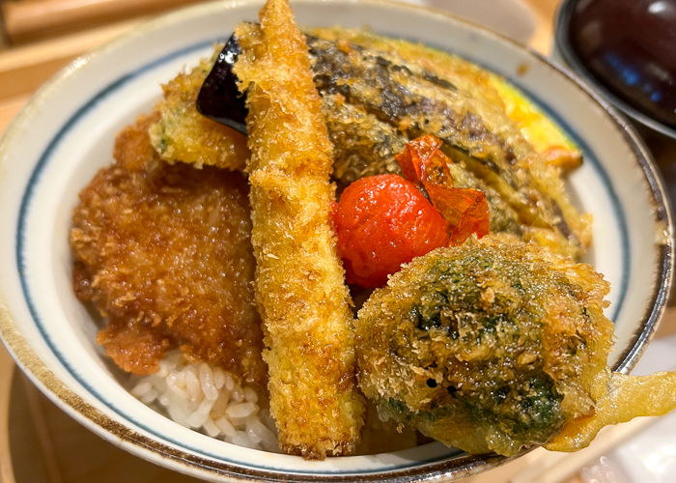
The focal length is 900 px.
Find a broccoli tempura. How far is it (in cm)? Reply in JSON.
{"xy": [486, 345], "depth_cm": 18.4}
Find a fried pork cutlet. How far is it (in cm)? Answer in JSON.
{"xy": [167, 260], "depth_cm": 23.8}
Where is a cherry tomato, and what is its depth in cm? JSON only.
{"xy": [384, 228], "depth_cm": 21.4}
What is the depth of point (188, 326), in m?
0.233
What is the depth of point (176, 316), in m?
0.233
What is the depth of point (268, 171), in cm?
21.4
